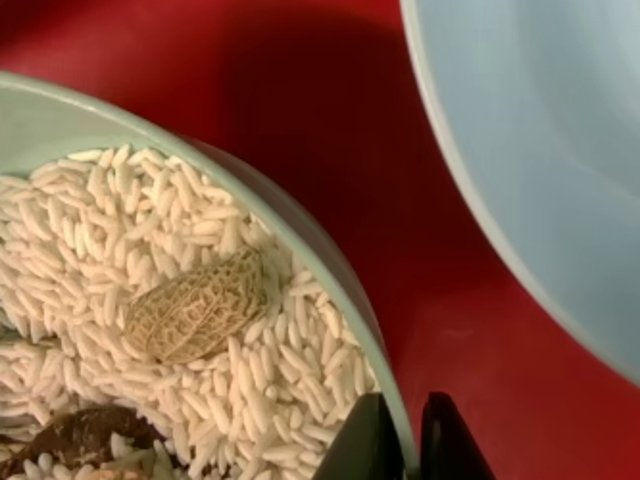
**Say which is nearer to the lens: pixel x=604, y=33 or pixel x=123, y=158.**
pixel x=604, y=33

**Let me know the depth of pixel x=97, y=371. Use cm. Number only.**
13.1

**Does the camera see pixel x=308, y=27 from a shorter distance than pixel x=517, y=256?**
nope

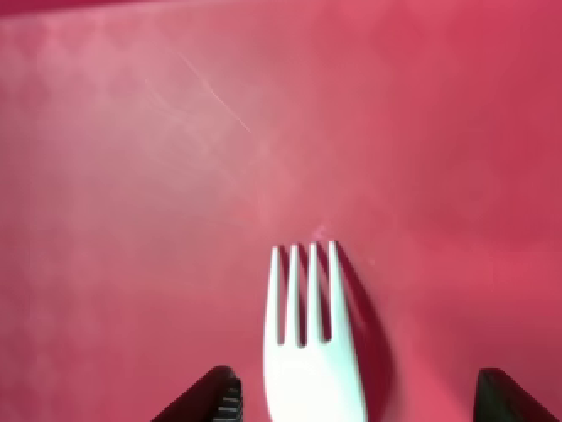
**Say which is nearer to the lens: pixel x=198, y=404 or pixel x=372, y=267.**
pixel x=198, y=404

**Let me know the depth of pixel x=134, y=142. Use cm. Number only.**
16.4

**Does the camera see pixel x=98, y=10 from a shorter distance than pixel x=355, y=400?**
nope

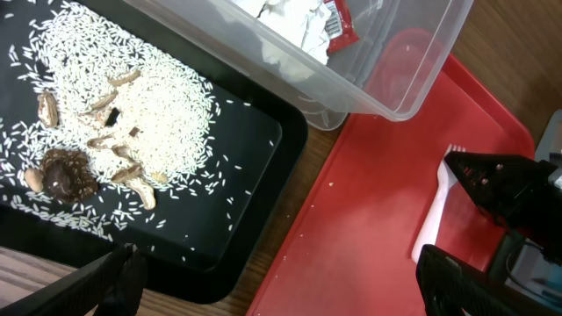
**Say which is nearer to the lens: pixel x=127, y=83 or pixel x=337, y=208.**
pixel x=127, y=83

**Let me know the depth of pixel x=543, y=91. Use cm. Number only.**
42.7

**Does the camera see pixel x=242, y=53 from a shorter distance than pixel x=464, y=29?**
yep

